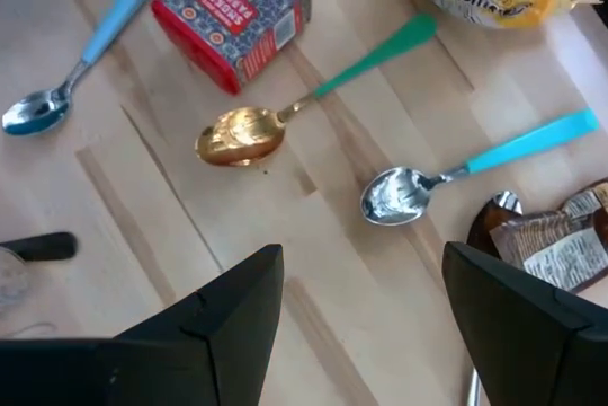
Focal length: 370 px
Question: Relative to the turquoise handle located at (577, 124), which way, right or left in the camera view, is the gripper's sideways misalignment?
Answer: left

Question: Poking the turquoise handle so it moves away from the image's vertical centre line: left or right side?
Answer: left

